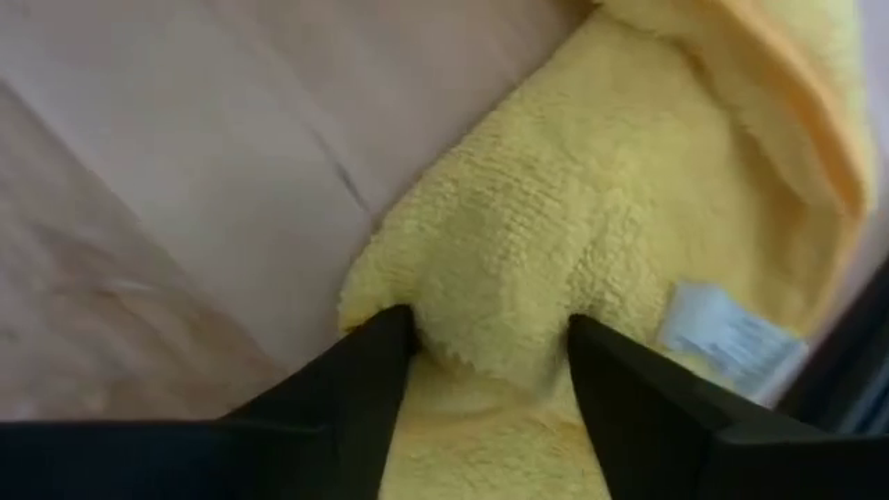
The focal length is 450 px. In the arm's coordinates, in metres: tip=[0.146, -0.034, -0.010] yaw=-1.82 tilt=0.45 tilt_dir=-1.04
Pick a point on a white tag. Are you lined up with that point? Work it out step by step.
White tag: at (721, 327)
Where the gripper would land: (488, 327)
Offset right in the image ≈ 0.059 m
Offset up in the image ≈ 0.000 m
Image right, in the arm's axes = (cos(yaw), sin(yaw)) = (cos(-1.82), sin(-1.82)) = (-0.247, -0.969)
Image up, in the arm's axes = (-sin(yaw), cos(yaw)) = (0.969, -0.247)
Move = offset right * image right + offset up * image up = 0.059 * (-0.247, -0.969) + 0.000 * (0.969, -0.247) = (-0.015, -0.057) m
New position = tip + move = (0.146, -0.034) + (-0.015, -0.057) = (0.131, -0.091) m
Length of the move = sqrt((-0.015)^2 + (-0.057)^2) = 0.059 m
Lined up (within 0.02 m)? 0.059 >= 0.02, so no
